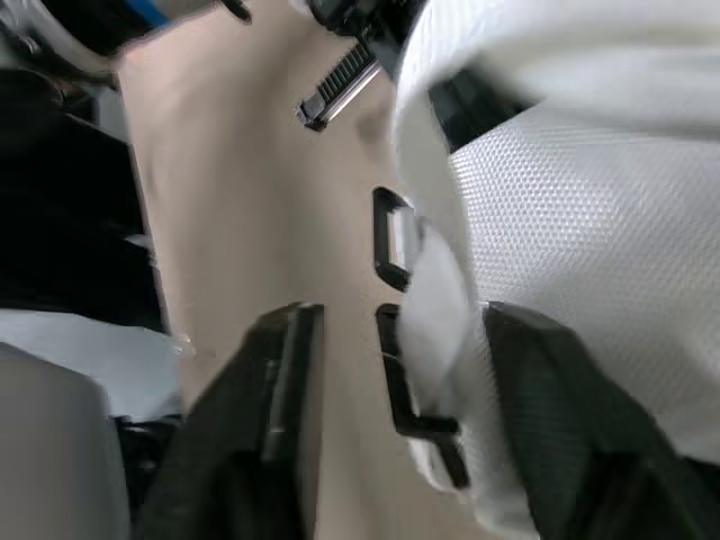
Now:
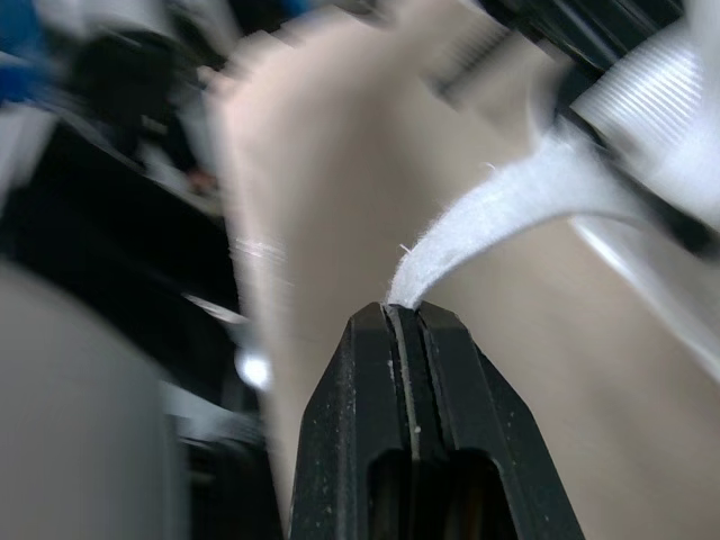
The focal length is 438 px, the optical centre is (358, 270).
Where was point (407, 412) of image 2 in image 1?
on the gripper
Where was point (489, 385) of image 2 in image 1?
on the gripper
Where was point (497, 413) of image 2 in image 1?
on the gripper
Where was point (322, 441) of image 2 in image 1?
on the gripper
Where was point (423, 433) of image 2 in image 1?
on the gripper
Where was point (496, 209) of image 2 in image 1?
moved
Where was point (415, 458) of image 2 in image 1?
on the gripper
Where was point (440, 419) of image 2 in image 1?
on the gripper
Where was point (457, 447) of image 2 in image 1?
on the gripper
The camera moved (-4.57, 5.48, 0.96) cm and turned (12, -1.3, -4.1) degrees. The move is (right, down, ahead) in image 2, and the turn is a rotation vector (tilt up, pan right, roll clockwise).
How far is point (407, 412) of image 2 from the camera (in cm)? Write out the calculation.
Match in image 1: it moves with the camera, so can't triangulate
Estimated depth ~ 6.1 cm
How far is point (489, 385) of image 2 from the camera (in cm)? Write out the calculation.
Match in image 1: it moves with the camera, so can't triangulate
Estimated depth ~ 6.6 cm
